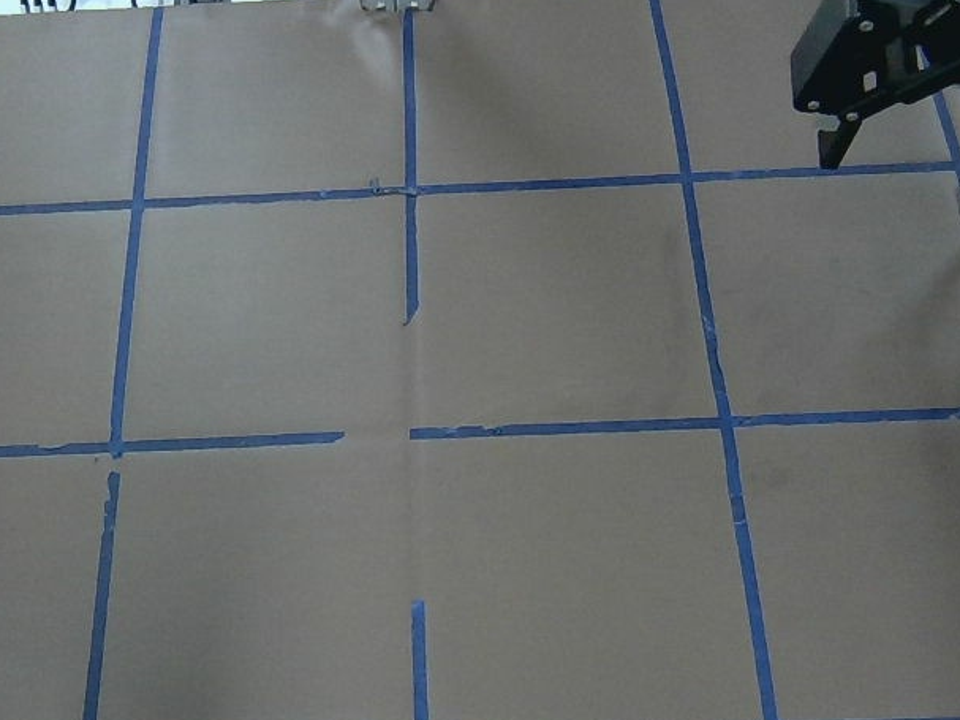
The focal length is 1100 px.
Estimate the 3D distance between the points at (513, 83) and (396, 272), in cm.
23.6
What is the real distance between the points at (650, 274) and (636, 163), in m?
0.12
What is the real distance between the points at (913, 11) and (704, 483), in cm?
47.5
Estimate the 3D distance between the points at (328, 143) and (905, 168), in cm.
50.8
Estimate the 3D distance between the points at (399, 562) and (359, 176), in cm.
36.3
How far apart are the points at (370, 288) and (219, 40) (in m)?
0.32
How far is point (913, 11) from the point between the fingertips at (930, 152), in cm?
10.3
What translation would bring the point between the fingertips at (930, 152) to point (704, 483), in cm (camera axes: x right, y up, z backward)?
-0.6, -16.3, -34.7
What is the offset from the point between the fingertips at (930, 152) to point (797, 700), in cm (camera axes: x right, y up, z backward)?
3.8, -31.3, -27.0
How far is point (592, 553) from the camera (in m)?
0.83
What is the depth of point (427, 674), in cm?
80.2
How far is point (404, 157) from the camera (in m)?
1.00
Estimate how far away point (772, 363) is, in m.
0.90
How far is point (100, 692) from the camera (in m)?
0.81
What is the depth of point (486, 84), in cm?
103.4
